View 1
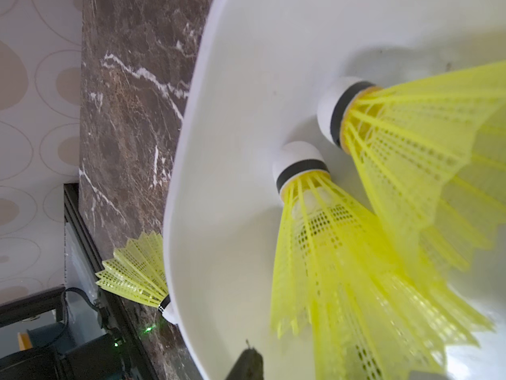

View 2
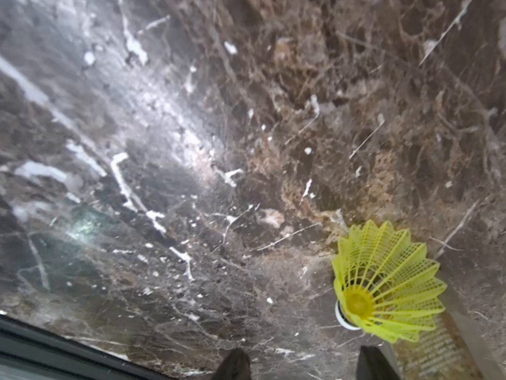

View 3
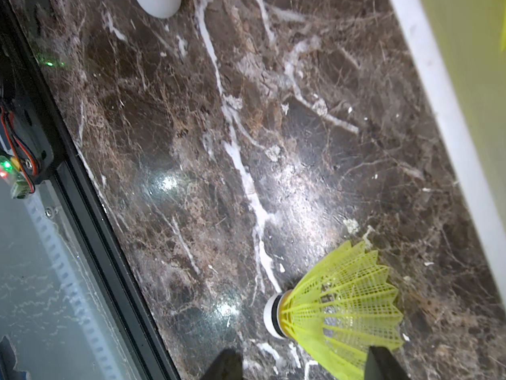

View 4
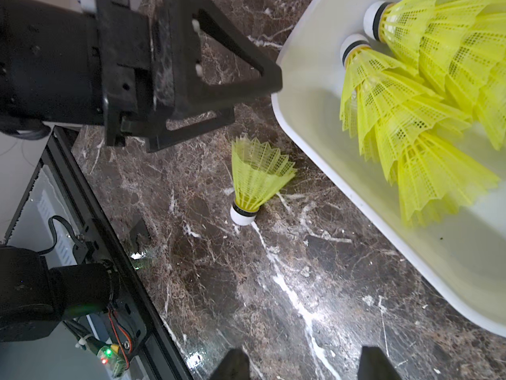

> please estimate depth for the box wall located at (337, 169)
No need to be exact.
I'd say 19 centimeters.
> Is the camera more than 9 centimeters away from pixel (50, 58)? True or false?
true
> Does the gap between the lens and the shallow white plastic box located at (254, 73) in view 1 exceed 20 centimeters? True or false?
false
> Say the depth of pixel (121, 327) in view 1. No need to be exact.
I'd estimate 41 centimeters.
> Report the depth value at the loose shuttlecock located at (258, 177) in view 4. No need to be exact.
I'd estimate 27 centimeters.
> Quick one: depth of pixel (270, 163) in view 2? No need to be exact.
14 centimeters.
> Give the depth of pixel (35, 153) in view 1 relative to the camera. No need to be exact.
Approximately 53 centimeters.
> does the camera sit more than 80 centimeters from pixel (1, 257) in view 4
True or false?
false
